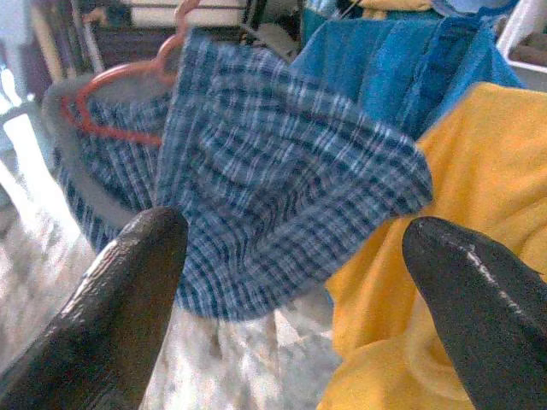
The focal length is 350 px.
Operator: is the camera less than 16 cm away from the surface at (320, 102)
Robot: Nope
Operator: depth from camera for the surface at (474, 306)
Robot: Approx. 6.9 cm
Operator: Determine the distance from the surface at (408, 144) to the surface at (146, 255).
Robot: Approx. 22.9 cm
